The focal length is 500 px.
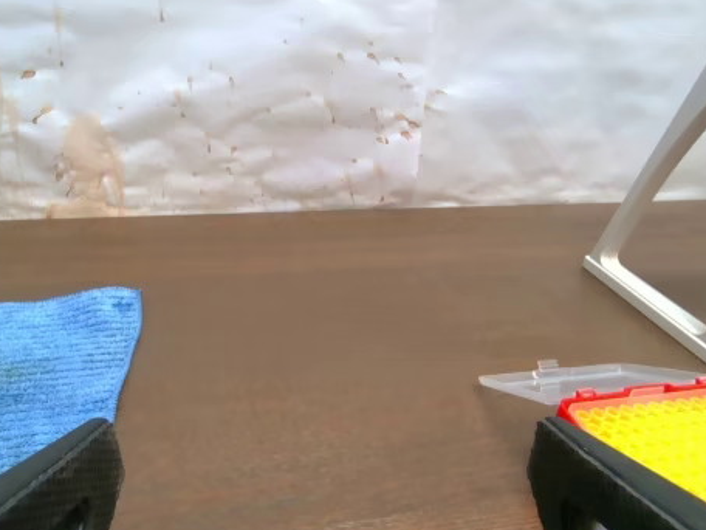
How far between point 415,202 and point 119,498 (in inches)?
19.44

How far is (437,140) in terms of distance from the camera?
2.073 feet

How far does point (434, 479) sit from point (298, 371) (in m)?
0.12

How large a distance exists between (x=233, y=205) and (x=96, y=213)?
0.16m

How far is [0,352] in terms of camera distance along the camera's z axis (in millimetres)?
346

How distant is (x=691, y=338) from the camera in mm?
432

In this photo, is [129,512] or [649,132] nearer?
[129,512]

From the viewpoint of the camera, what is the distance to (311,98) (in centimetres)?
56.9

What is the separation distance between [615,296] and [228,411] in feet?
1.27

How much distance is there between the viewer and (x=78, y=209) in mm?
552

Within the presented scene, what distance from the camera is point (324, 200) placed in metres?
0.63

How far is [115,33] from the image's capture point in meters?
0.49

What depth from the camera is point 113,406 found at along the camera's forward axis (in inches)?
12.45

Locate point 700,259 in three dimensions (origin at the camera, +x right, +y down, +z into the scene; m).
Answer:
(0.393, -0.006, 0.600)

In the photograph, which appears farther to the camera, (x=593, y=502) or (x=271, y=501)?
(x=271, y=501)

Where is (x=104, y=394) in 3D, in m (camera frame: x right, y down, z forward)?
(-0.167, 0.087, 0.323)

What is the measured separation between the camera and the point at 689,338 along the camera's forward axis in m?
0.43

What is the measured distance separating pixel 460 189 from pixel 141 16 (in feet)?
1.40

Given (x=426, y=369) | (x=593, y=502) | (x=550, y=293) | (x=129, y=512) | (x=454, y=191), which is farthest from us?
(x=454, y=191)

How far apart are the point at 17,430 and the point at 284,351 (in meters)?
0.18

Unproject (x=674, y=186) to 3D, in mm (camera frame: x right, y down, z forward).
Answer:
(462, -113, 762)

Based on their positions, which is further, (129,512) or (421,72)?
(421,72)

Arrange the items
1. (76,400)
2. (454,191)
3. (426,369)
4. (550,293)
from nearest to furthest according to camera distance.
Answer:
(76,400) → (426,369) → (550,293) → (454,191)
